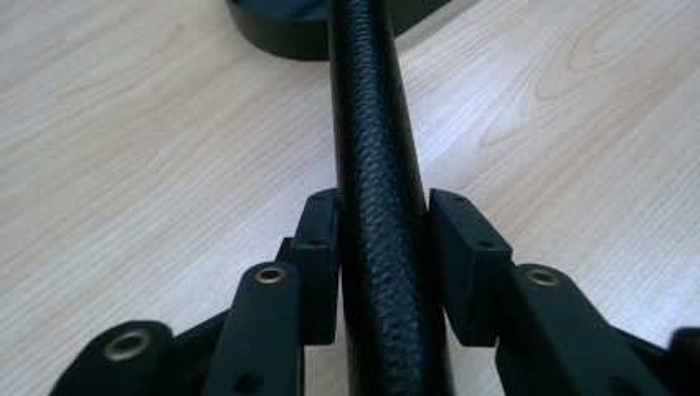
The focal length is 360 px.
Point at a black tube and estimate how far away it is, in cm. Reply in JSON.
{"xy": [375, 165], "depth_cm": 10.1}
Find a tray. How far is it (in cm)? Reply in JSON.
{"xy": [284, 27], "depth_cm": 21.5}
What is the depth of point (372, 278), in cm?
8.5
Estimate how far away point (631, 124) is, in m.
0.188
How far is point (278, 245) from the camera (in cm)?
18.0
